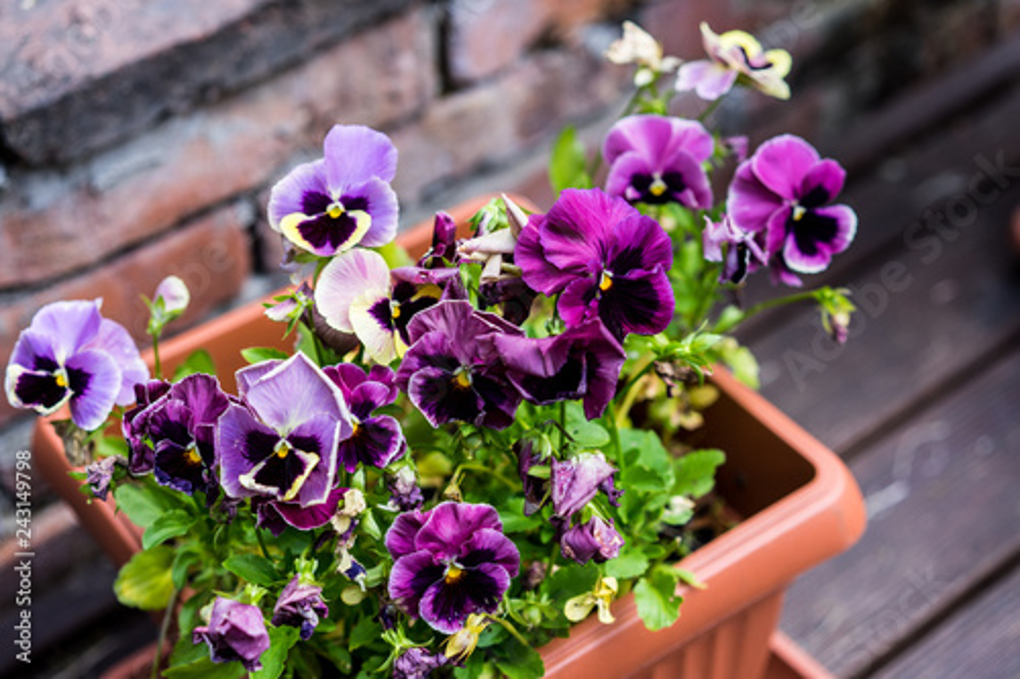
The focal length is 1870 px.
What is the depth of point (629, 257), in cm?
74.8
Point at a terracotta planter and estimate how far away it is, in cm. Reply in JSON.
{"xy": [731, 567], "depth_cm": 84.4}
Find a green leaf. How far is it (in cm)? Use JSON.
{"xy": [205, 669], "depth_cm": 79.8}
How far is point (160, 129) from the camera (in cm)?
114.1
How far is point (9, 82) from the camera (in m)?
1.05
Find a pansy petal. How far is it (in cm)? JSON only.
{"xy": [296, 394], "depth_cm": 73.2}
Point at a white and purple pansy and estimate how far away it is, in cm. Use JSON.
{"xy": [282, 435], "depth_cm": 73.6}
